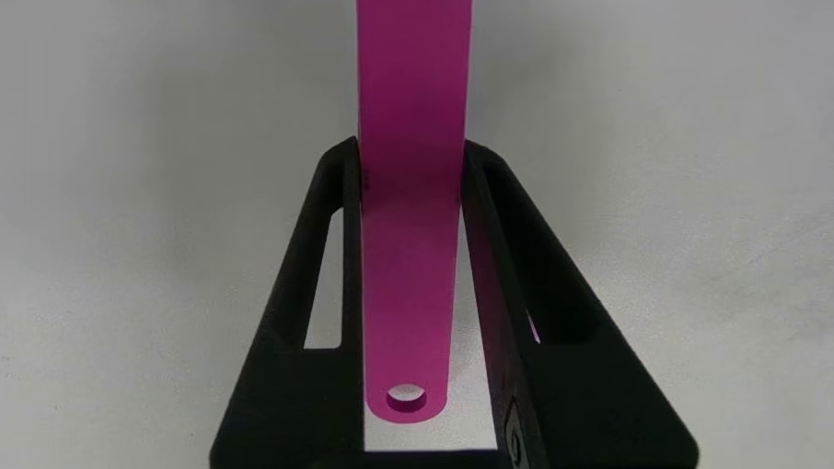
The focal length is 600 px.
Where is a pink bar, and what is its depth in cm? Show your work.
Location: (413, 133)
Opposite edges: (358, 140), (465, 140)
Span in pixels = 465 - 358 = 107 px
Actual span ≈ 2.0 cm
Distance from the camera = focal length * actual span / span in pixels = 600 * 2.0 / 107 = 11.2 cm
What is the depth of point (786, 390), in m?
0.157
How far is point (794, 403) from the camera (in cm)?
15.8
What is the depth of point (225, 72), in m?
0.139
